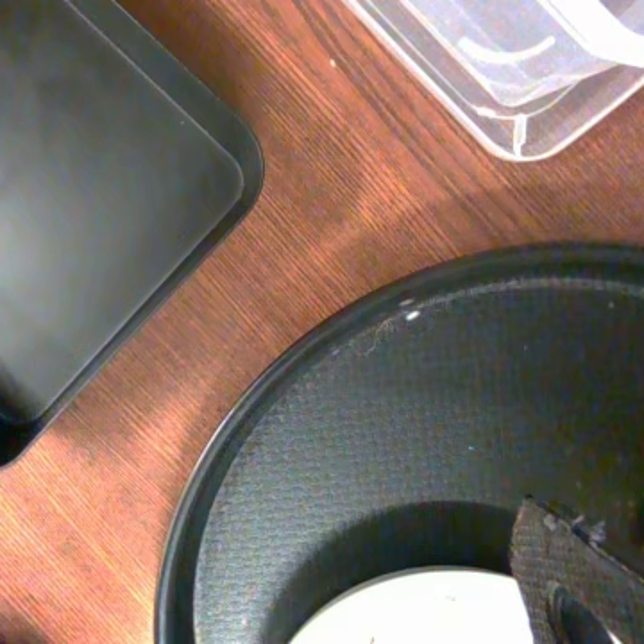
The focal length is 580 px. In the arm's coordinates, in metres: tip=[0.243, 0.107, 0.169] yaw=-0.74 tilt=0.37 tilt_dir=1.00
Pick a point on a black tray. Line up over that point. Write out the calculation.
Black tray: pixel (553, 369)
Spot straight below the gripper: (260, 361)
Error right in the image ≈ 0.134 m
Error up in the image ≈ 0.000 m
Image right, in the arm's axes = (cos(yaw), sin(yaw)) = (cos(-0.74), sin(-0.74)) = (0.738, -0.674)
Image up, in the arm's axes = (-sin(yaw), cos(yaw)) = (0.674, 0.738)
Move = error right × image right + error up × image up = 0.134 × (0.738, -0.674) + 0.000 × (0.674, 0.738) = (0.099, -0.090) m
Goal = tip + move = (0.243, 0.107) + (0.099, -0.090) = (0.342, 0.017) m
Distance to move = √(0.099² + (-0.090)²) = 0.134 m
Lined up to begin with (within 0.02 m)? 0.134 ≥ 0.02, so no
